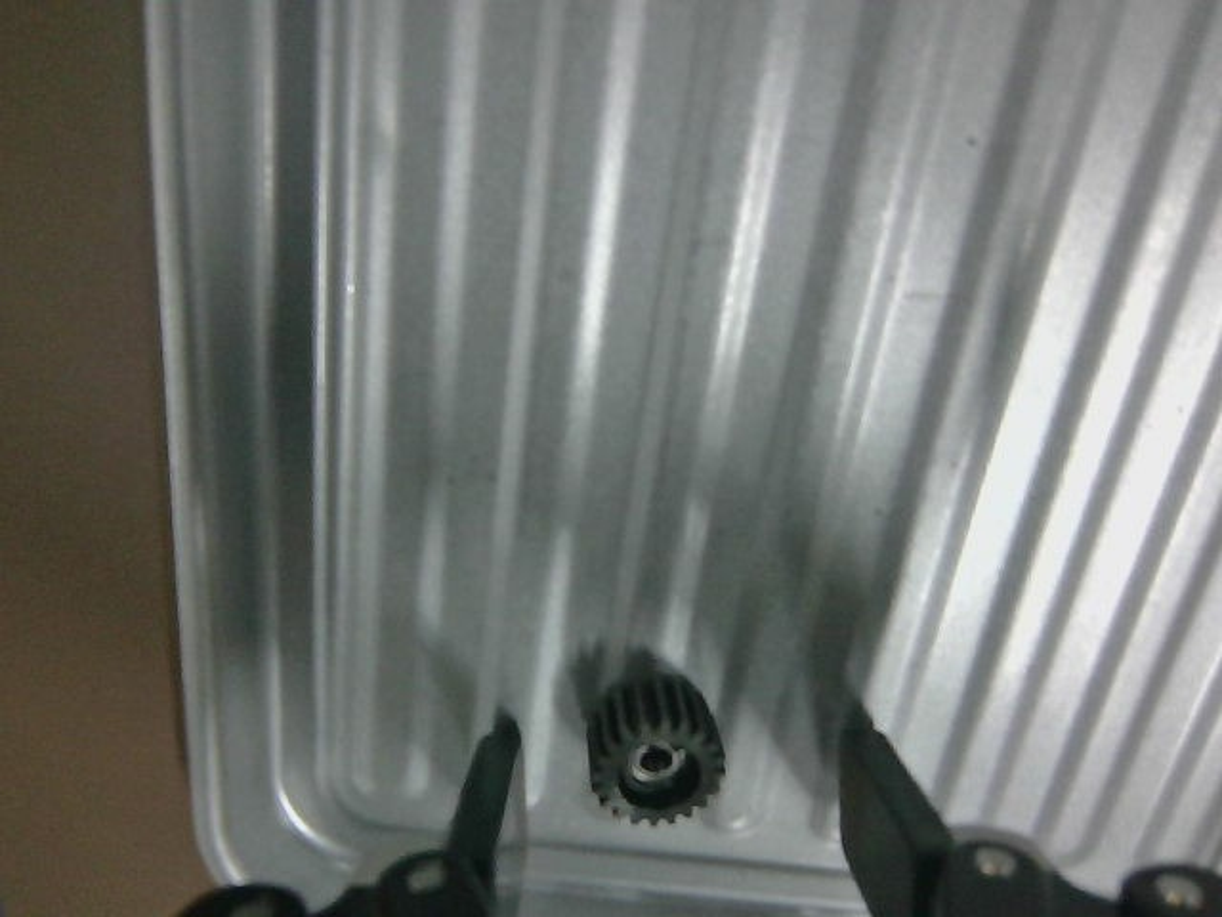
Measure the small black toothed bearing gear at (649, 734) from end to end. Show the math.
Actual span ≈ 2.4 cm
Edge pixels: (635, 678), (671, 823)
Apparent span = √((671 - 635)² + (823 - 678)²) = 149 px
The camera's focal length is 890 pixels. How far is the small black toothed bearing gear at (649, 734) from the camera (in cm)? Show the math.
Depth = focal length · actual span / apparent span = 890 · 2.4 / 149 = 14.3 cm
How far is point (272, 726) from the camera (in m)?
0.151
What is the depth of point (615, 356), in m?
0.128
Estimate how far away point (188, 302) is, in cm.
12.4
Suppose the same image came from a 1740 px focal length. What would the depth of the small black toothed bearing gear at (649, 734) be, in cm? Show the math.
Depth = focal length · actual span / apparent span = 1740 · 2.4 / 149 = 28.0 cm
